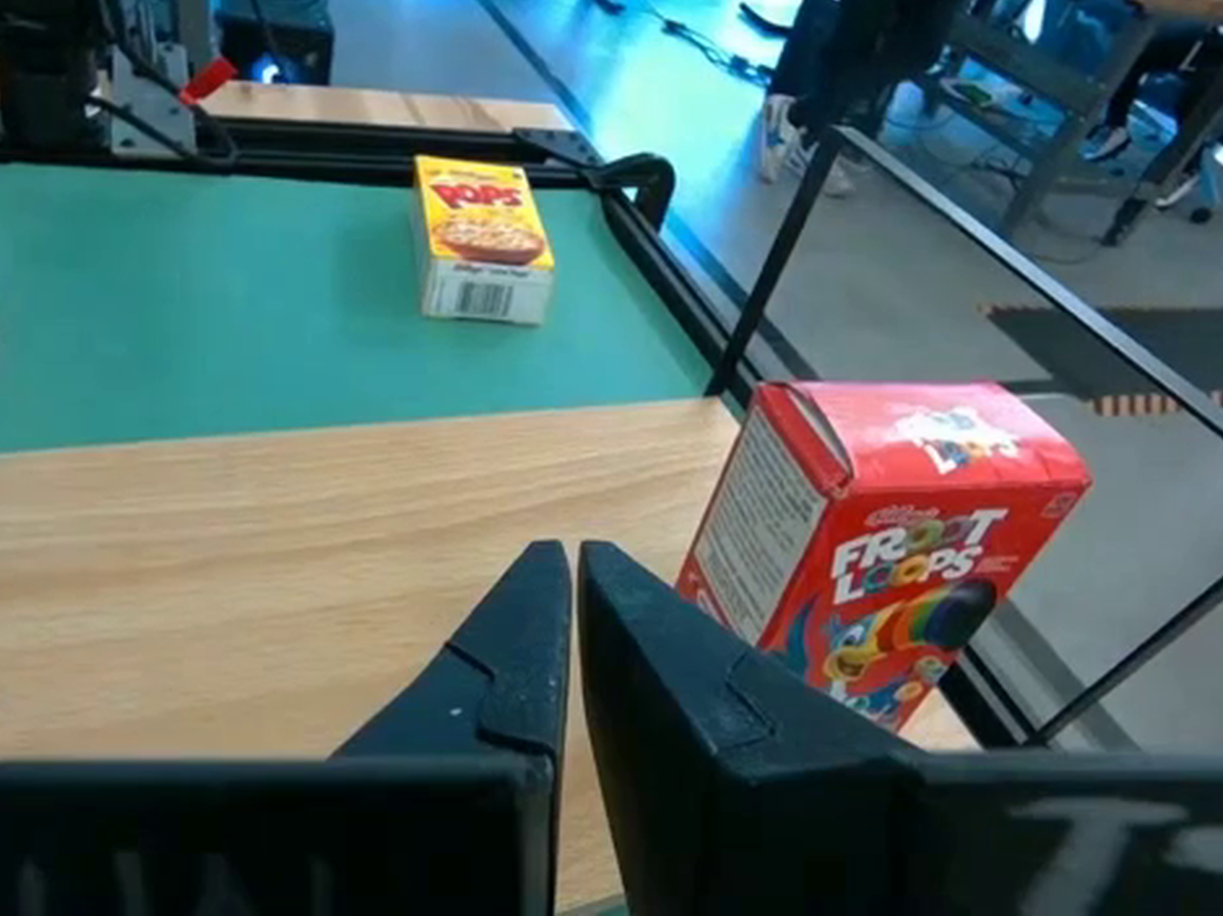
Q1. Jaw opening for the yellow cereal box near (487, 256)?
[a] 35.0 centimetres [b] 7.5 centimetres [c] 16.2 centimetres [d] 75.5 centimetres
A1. b

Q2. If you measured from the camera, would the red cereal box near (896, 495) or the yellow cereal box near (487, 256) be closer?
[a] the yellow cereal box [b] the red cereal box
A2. b

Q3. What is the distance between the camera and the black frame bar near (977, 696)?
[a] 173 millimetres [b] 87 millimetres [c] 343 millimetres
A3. c

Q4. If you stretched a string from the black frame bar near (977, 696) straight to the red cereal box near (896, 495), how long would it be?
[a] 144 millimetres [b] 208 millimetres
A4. b

